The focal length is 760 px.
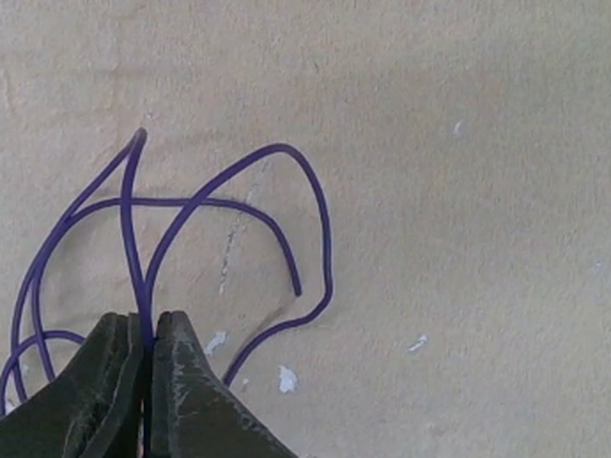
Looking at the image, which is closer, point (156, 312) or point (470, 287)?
point (156, 312)

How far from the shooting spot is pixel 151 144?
7.57 inches

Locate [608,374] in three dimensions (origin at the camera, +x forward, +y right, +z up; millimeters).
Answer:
(228, 83, -40)

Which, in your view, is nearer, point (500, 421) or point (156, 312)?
point (156, 312)

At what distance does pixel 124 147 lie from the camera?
0.626ft

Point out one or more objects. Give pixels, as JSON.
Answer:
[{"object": "thin dark blue cable", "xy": [201, 200]}]

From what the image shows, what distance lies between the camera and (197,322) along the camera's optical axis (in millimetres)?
198

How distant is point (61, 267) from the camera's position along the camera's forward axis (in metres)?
0.188

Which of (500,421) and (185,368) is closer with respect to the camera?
(185,368)

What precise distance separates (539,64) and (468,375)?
0.087m

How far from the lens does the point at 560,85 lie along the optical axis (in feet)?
0.723

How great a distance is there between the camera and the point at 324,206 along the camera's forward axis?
205 millimetres

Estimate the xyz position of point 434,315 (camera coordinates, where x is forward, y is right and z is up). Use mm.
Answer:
(214, 34, -23)

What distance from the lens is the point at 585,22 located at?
221mm

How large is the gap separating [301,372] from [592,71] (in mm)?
116

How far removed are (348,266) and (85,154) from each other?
75 mm

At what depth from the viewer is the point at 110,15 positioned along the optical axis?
0.188 metres

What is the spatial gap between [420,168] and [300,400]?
7.0 centimetres
